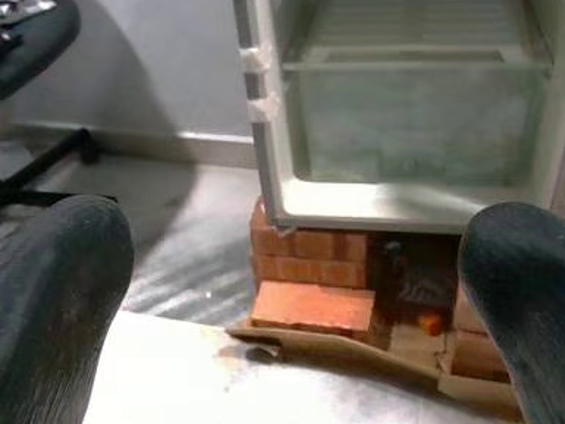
Between the frosted drawer at pixel (420,121) and point (448,47), what's the distance? Tell me briefly. Somewhere around 0.117 m.
Given the frosted drawer at pixel (420,121) and point (559,370), return the one closer to the camera. Tell me briefly. Point (559,370) is nearer.
quick check: point (169,256) or point (376,371) closer to cam? Tell me briefly. Looks like point (376,371).
Depth of point (279,232) from the viewer? Tell me briefly. Estimated at 0.989 m.
Please give distance of point (559,370) from point (426,317). Tell me briefly. Roughly 0.990 m.
Are the camera and point (448,47) separated by more than 1 m? no
